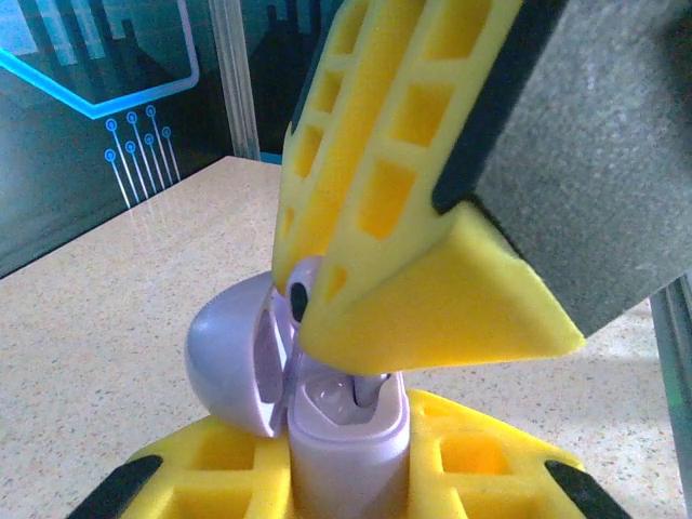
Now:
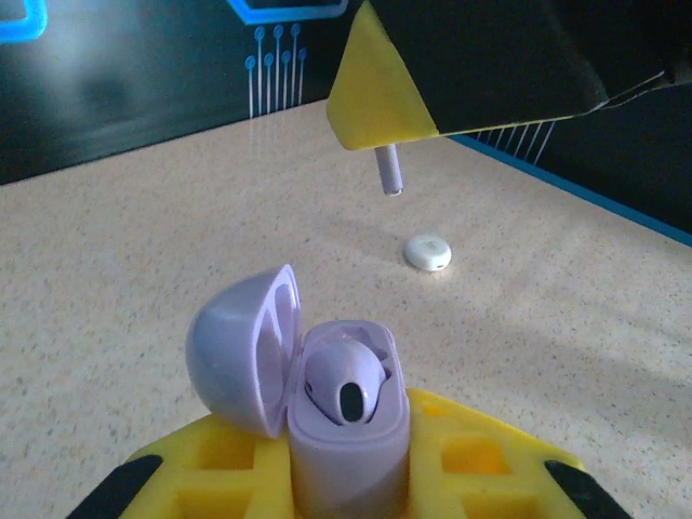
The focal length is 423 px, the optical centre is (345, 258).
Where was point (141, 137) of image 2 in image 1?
[2, 265]
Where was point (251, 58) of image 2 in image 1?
[110, 151]
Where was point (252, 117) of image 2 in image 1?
[130, 207]
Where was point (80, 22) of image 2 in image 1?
out of view
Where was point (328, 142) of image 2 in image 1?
[213, 212]
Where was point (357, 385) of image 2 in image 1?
moved
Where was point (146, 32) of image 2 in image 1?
out of view
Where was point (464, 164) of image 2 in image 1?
hidden
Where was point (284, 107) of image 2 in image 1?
[164, 188]
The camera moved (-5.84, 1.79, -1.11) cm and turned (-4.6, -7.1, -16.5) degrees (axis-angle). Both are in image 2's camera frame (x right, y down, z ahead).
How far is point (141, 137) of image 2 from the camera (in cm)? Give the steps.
Same point in image 1: (2, 265)
Lens distortion: small
With the camera's turn undone = (2, 265) rotated by (4.6, 7.1, 16.5) degrees = (93, 149)
Parallax in x = 93 − 141 = -48 px
Pixels from centre = 93 − 345 = -252 px
Depth = (focal length × move right − pixels from centre × move ahead) / parallax = (423 × (-5.84) − (-252) × (-1.11)) / (-48) = (-2470.32 − 279.72) / (-48) = -2750.04 / (-48) = 57.3 cm
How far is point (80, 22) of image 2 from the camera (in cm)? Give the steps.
Same point in image 1: out of view, so can't triangulate
Depth ≈ 44.9 cm
